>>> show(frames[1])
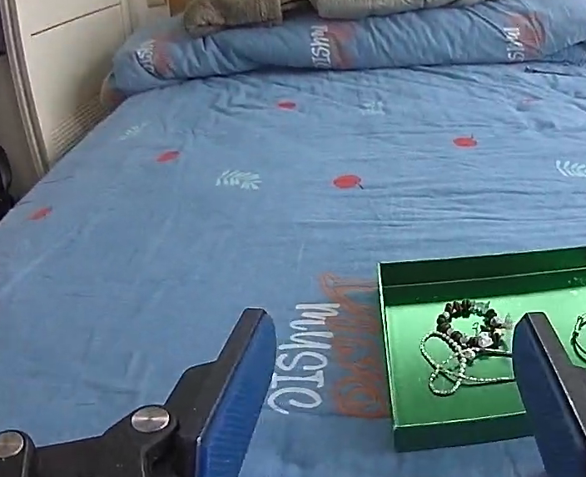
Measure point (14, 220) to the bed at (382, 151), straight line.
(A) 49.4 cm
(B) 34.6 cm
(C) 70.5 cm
(C)
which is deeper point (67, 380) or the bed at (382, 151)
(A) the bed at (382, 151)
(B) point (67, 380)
(A)
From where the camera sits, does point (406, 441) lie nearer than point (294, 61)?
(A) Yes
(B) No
(A)
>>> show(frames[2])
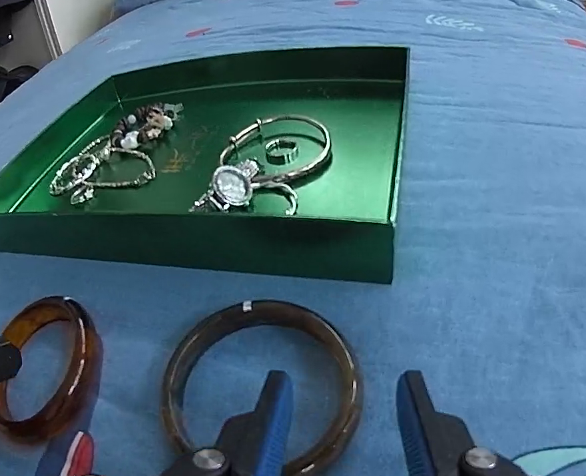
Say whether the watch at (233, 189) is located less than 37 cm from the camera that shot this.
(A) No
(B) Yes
(B)
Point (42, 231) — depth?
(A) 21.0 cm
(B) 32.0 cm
(A)
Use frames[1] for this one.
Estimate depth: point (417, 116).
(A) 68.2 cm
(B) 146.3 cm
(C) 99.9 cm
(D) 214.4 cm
(C)
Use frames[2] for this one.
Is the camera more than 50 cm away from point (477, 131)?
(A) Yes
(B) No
(B)
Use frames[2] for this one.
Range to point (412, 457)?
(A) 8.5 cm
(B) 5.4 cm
(A)
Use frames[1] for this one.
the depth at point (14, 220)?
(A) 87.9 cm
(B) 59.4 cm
(A)
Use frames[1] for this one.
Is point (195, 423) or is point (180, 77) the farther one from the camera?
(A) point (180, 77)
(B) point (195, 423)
(A)
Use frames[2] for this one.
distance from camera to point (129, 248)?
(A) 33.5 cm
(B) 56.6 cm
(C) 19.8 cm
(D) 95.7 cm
(C)
